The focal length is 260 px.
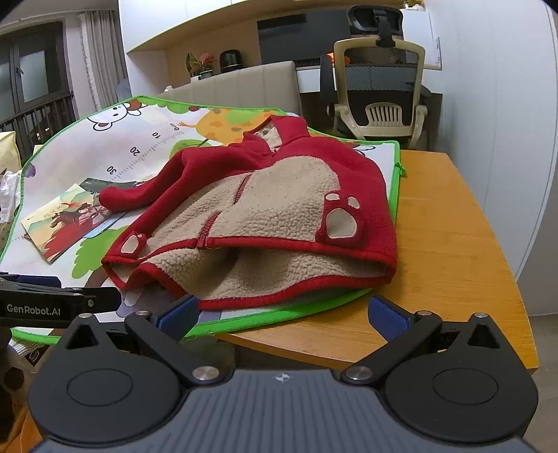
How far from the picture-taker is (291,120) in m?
0.578

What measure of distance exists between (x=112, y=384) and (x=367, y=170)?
1.050 ft

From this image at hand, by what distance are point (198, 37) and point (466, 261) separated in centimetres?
258.8

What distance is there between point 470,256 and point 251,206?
241 mm

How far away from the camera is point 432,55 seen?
3.714ft

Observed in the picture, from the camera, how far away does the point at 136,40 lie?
1476 mm

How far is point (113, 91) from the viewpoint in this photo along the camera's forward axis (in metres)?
2.161

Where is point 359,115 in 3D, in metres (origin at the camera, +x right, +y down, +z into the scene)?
(0.381, -0.604, 1.151)

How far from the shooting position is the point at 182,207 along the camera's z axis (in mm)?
342

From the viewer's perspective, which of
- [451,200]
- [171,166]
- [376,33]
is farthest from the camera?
[376,33]

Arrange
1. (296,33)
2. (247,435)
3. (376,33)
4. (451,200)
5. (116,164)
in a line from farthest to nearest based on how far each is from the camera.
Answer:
(296,33)
(376,33)
(116,164)
(451,200)
(247,435)

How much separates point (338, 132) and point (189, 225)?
117.0 centimetres

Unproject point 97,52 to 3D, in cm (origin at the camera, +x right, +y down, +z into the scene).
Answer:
(-208.0, -207.3, 177.5)

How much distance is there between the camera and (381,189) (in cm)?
26.3

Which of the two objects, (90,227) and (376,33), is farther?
(376,33)

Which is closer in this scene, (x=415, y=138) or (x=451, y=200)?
(x=451, y=200)

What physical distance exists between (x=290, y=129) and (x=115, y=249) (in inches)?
17.38

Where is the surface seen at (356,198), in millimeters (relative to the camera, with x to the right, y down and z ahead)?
(69, -36, 231)

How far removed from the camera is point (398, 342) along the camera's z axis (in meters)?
0.068

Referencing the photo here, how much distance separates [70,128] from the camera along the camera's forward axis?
580mm

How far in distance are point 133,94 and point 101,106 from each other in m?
0.761

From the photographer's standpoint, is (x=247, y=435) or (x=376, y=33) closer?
(x=247, y=435)

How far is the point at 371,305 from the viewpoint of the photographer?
128 mm
